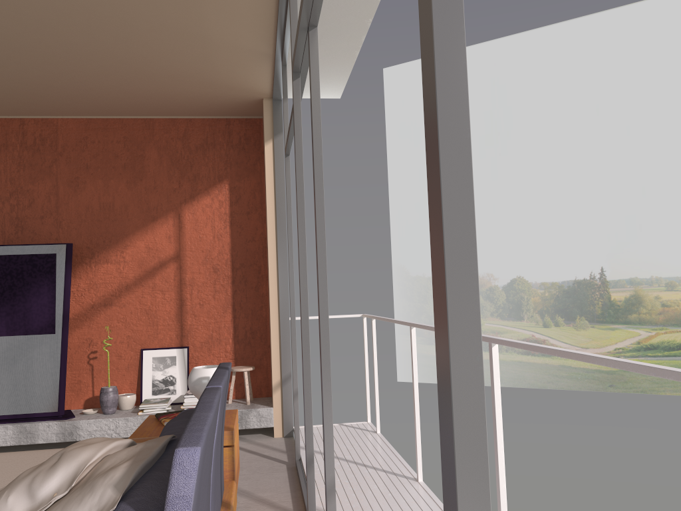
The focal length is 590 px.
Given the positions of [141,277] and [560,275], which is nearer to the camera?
[141,277]

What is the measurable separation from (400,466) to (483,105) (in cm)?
1977

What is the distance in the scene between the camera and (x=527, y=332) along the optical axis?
68.3 feet

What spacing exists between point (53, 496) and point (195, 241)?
4.23m

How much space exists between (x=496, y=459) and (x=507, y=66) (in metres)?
21.2

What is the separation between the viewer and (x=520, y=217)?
21077 mm

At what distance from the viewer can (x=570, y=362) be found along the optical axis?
20.0m

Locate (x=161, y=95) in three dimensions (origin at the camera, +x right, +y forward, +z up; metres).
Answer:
(-1.63, 5.39, 1.46)

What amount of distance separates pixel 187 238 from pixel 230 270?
1.75 feet

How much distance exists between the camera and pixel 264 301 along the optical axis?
6026 millimetres

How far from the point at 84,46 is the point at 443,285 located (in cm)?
444

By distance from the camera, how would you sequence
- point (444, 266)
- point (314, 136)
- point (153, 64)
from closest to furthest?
point (444, 266) < point (314, 136) < point (153, 64)

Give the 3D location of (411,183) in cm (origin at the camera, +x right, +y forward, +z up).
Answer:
(283, 2334, 286)

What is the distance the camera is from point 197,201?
6.00 meters

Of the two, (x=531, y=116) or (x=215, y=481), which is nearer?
(x=215, y=481)

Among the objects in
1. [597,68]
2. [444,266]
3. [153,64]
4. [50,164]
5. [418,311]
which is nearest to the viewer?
[444,266]

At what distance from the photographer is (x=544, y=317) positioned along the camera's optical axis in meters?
20.5

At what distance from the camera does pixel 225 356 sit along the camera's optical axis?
19.5 ft

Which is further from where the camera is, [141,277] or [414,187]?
[414,187]

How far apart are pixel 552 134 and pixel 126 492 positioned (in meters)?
21.1

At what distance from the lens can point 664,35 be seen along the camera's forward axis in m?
18.8

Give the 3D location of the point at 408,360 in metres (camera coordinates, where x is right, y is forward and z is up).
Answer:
(2.68, 23.18, -4.14)

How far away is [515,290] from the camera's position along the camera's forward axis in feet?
69.1
